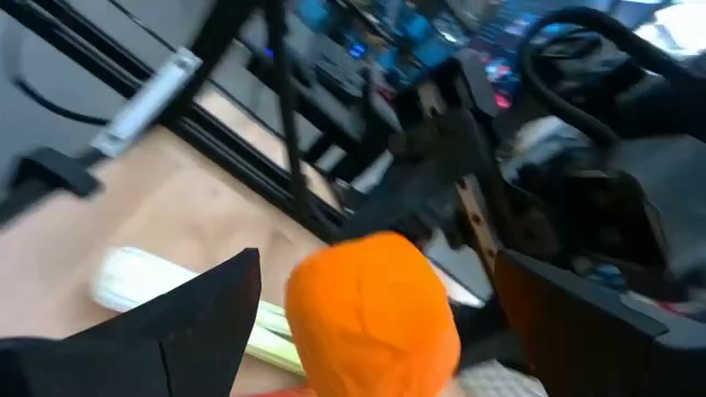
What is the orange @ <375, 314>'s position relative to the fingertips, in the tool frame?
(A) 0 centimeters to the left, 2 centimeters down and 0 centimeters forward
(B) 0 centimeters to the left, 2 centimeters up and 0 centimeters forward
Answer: (A) 0 centimeters to the left, 2 centimeters down and 0 centimeters forward
